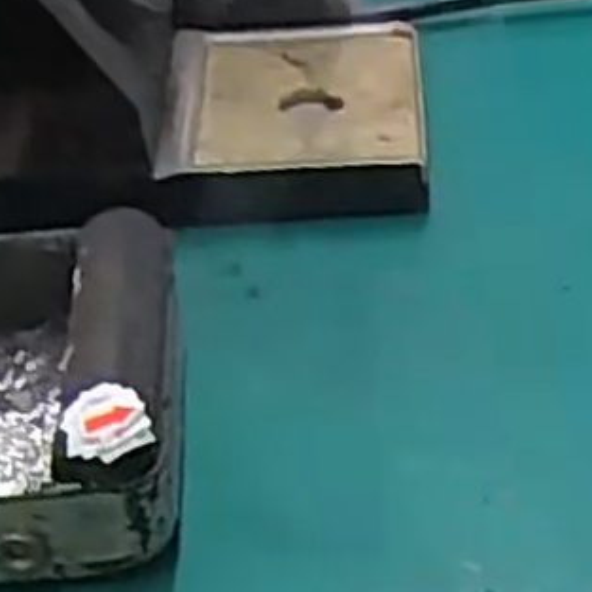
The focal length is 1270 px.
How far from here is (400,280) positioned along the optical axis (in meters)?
0.31

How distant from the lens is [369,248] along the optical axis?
32.0cm

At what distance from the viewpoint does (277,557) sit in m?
0.25

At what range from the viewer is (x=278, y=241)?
32.5cm

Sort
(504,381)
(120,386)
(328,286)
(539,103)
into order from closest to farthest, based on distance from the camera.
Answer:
(120,386), (504,381), (328,286), (539,103)

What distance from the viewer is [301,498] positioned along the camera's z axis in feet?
0.84

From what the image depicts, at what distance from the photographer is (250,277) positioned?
0.32 meters

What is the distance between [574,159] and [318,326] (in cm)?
9.8

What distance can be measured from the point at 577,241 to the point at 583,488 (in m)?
0.09

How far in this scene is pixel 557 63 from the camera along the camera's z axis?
0.38 meters

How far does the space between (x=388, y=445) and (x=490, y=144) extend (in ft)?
0.36

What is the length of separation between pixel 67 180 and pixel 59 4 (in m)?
0.05

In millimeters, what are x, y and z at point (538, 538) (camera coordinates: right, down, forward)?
(48, 48, 247)

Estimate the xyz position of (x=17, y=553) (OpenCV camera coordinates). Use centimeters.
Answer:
(-5.2, 4.8, 23.5)

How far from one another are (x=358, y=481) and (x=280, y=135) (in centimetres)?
11.3

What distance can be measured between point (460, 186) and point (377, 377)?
0.07m

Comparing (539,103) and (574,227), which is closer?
(574,227)

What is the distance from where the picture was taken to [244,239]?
1.073ft

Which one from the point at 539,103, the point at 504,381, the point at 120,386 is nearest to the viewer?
the point at 120,386

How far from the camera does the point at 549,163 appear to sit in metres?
0.35

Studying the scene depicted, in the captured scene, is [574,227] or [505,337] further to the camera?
[574,227]

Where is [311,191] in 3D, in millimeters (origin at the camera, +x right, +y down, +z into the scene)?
(4, -26, 325)
